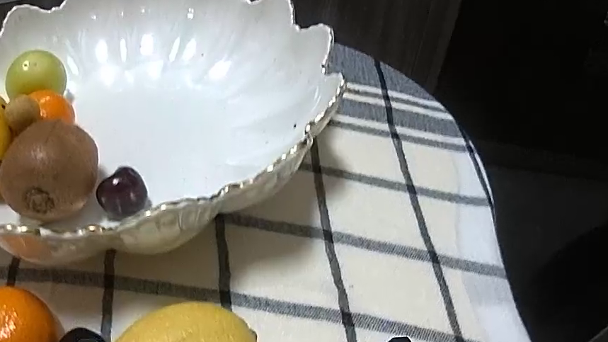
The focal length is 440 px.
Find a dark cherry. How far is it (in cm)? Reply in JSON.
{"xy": [120, 195], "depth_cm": 22.8}
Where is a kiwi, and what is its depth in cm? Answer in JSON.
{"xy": [49, 169], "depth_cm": 20.6}
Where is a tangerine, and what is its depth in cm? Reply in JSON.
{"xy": [10, 338], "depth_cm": 16.5}
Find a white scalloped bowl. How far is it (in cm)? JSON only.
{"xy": [202, 89], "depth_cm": 32.4}
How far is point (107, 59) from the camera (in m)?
0.337
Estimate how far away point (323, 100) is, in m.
0.231
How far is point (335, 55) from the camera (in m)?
0.377
